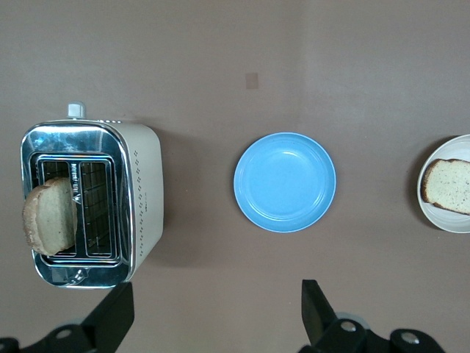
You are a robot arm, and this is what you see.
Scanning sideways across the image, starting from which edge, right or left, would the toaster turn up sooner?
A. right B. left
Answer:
B
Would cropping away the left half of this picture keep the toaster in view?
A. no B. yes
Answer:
A
